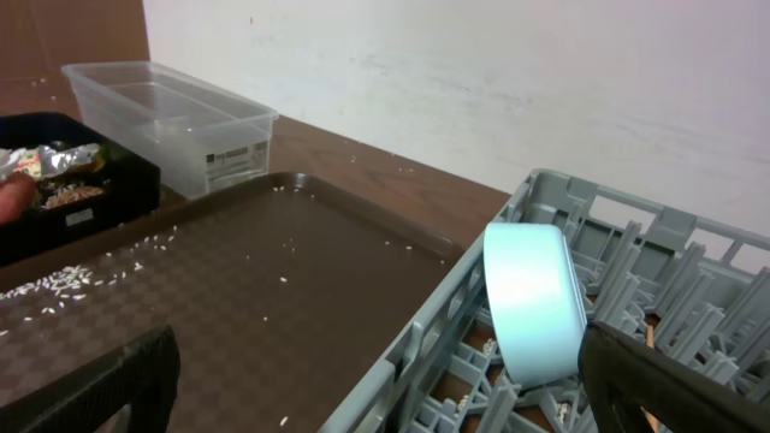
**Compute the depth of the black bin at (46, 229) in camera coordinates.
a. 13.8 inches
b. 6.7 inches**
a. 13.8 inches

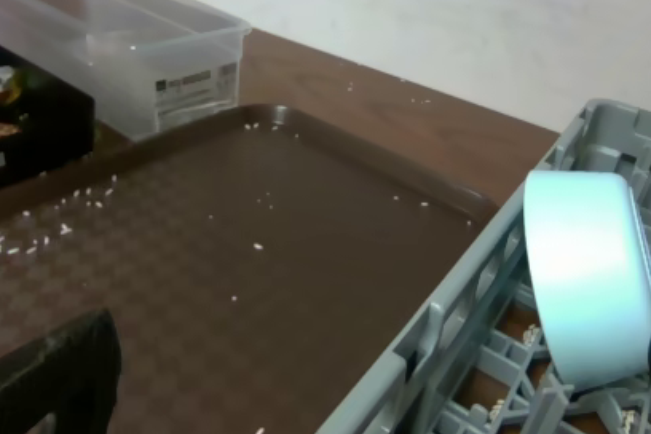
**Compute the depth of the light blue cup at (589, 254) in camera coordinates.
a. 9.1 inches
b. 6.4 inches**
a. 9.1 inches

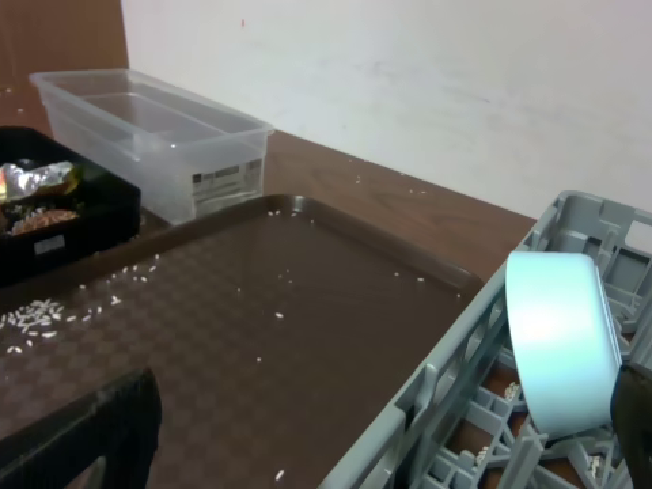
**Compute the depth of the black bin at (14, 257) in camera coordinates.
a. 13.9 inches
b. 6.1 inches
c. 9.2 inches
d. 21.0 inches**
a. 13.9 inches

